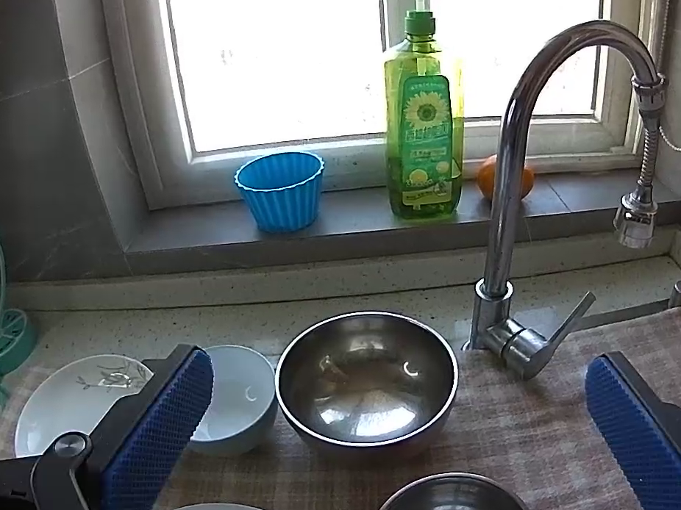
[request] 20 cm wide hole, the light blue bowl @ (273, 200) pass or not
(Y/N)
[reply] Y
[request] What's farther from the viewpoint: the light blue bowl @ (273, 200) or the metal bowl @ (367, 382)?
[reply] Looks like the light blue bowl.
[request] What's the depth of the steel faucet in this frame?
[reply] 39.4 cm or so.
